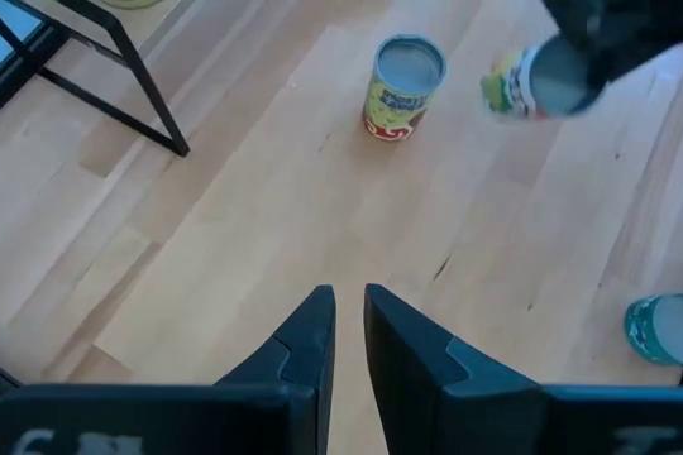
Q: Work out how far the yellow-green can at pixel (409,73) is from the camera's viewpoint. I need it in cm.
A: The depth is 36.3 centimeters.
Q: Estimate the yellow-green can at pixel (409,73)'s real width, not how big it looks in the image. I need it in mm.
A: I'd put it at 58 millimeters.
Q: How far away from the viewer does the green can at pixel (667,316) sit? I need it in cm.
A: That's 35.4 centimeters.
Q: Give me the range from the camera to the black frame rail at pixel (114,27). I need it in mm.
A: Maybe 255 millimeters.
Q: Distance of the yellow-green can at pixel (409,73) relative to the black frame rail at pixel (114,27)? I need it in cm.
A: Just about 23.8 centimeters.
